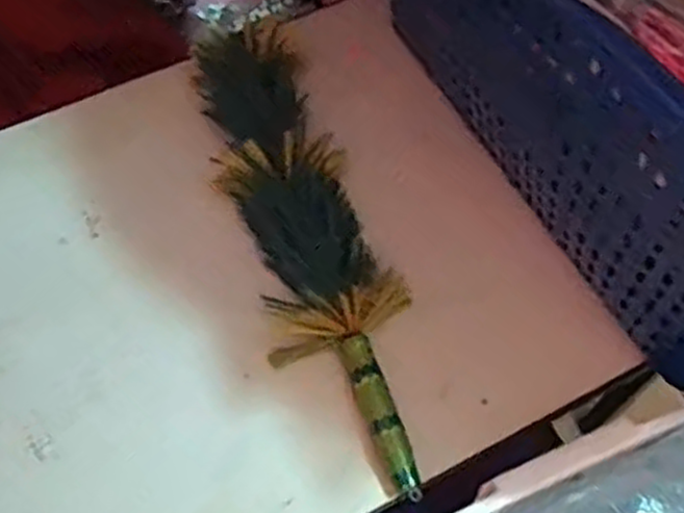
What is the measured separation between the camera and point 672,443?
1.912ft

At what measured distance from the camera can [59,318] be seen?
648mm

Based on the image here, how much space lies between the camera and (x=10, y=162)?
698 millimetres

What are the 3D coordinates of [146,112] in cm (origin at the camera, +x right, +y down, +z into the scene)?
(-17.9, -13.2, 71.9)

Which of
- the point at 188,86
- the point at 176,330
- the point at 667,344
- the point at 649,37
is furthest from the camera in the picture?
the point at 188,86

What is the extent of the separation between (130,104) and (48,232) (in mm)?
140

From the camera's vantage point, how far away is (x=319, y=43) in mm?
713

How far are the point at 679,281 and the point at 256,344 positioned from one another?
31.5cm

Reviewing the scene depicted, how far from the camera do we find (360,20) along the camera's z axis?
716 mm

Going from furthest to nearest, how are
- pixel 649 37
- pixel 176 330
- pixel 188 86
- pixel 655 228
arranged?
1. pixel 188 86
2. pixel 176 330
3. pixel 655 228
4. pixel 649 37

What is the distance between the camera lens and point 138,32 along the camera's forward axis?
1225mm

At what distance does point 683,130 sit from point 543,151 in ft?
0.523

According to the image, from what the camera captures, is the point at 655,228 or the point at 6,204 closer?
the point at 655,228

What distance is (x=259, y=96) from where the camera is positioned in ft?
2.350

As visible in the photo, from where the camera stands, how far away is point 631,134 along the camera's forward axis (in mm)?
455

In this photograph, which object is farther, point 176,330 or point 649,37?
point 176,330

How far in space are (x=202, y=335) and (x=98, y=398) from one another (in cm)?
9.2

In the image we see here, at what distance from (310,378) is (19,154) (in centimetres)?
32.9

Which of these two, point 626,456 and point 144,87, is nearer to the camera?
point 626,456

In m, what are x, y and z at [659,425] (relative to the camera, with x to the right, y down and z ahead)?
(0.226, 0.119, 0.580)

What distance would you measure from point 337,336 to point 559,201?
196 mm

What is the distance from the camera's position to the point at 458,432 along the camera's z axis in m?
0.609

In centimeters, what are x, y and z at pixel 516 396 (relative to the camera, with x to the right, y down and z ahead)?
(13.5, 10.8, 62.7)
